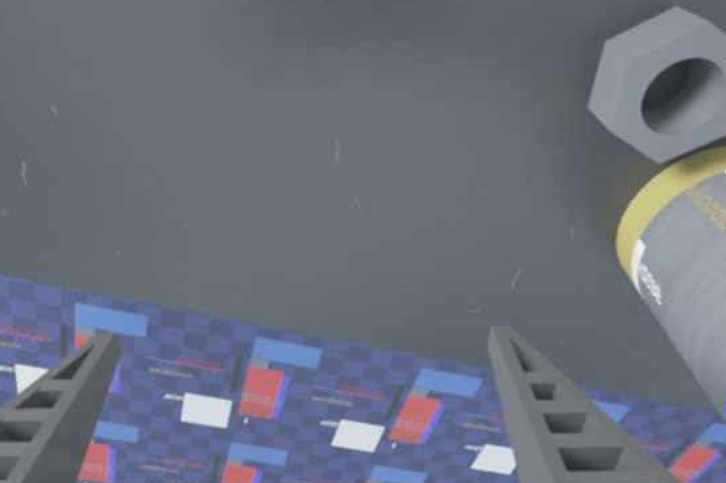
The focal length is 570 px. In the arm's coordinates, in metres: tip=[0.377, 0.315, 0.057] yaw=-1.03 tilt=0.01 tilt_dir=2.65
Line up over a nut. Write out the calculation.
Nut: pixel (697, 101)
Going straight down, the gripper lands at: (322, 135)
Error right in the picture ≈ 0.122 m
Error up in the picture ≈ 0.015 m
Picture right, in the arm's axes = (cos(yaw), sin(yaw)) = (cos(-1.03), sin(-1.03)) = (0.515, -0.857)
Picture up, in the arm's axes = (-sin(yaw), cos(yaw)) = (0.857, 0.515)
Move = error right × picture right + error up × picture up = 0.122 × (0.515, -0.857) + 0.015 × (0.857, 0.515) = (0.076, -0.097) m
Target = tip + move = (0.377, 0.315) + (0.076, -0.097) = (0.453, 0.218) m
Length of the move = √(0.076² + (-0.097)²) = 0.123 m
Already lined up (within 0.02 m)? 0.123 ≥ 0.02, so no
